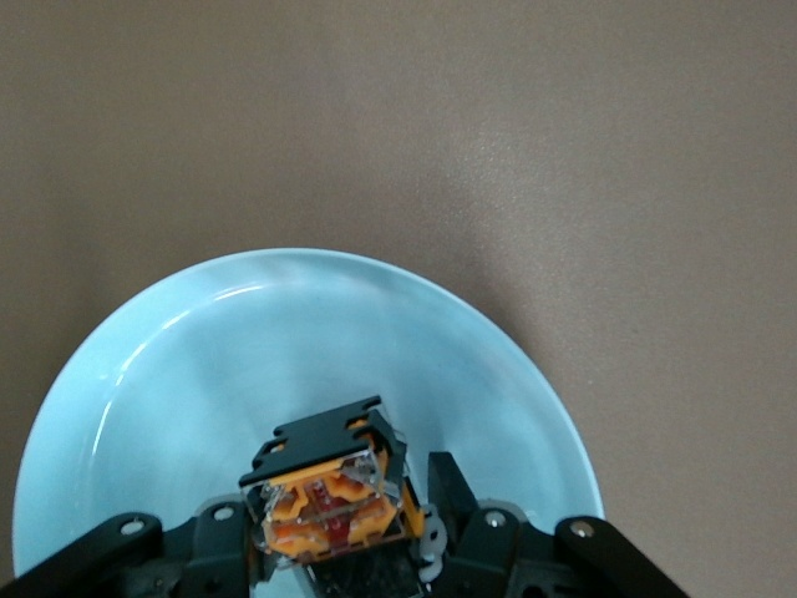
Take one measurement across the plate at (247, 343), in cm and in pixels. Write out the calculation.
Physical span ≈ 15.4 cm
Edges: (36, 420), (544, 379)
Span in pixels = √((544 − 36)² + (420 − 379)²) = 510 px
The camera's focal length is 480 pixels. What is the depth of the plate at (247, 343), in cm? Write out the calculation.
Depth = focal length × physical span / span in pixels = 480 × 15.4 / 510 = 14.5 cm
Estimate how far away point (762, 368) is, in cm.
15.1
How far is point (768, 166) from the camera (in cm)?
14.9
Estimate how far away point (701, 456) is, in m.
0.15
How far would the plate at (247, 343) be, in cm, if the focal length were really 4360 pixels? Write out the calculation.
Depth = focal length × physical span / span in pixels = 4360 × 15.4 / 510 = 131.7 cm
